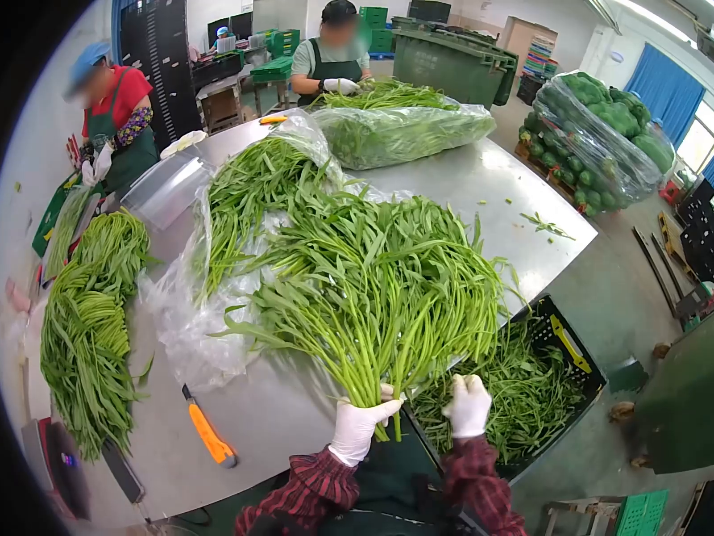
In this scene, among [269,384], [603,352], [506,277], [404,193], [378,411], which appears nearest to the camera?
[378,411]

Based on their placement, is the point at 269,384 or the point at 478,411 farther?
the point at 269,384

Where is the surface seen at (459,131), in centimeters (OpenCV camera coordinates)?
(34.0, -48.7, 83.1)

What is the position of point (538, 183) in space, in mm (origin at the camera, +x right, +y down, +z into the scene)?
(699, -349, 872)

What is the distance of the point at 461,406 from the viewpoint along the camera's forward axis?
362mm

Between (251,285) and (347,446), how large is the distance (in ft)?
1.296

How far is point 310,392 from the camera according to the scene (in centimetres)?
46.3

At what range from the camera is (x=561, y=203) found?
2.688 ft

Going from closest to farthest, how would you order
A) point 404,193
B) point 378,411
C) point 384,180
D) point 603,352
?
point 378,411
point 404,193
point 384,180
point 603,352

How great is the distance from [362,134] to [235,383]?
2.356ft

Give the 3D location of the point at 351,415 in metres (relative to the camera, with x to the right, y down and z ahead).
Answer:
(-0.014, 0.199, 0.335)

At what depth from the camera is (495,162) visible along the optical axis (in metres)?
0.928

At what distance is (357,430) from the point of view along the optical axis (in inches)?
12.60

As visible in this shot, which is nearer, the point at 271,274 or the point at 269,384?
the point at 269,384

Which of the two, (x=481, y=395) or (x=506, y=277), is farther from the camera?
(x=506, y=277)

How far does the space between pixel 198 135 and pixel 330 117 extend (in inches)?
49.39

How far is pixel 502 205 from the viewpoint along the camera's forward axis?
768mm

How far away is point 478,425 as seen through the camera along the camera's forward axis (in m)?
0.337

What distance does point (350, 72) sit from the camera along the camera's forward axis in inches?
47.97

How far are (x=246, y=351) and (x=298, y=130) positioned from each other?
70.6 centimetres

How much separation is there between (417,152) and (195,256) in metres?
0.734

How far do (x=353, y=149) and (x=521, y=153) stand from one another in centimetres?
259.3

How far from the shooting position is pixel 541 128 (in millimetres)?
2020
